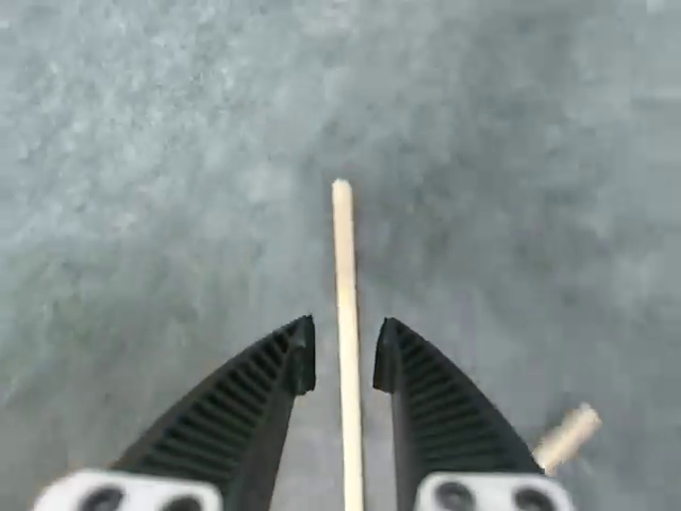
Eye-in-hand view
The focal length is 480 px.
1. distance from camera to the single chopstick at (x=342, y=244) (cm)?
15.6 cm
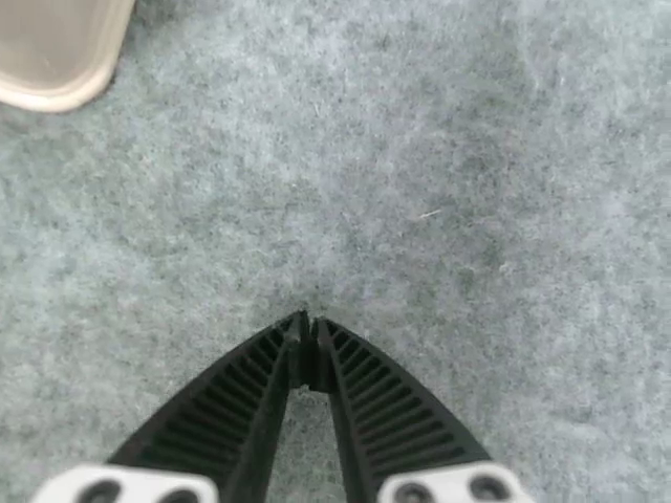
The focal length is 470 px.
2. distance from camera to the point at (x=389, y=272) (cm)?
15.0 cm
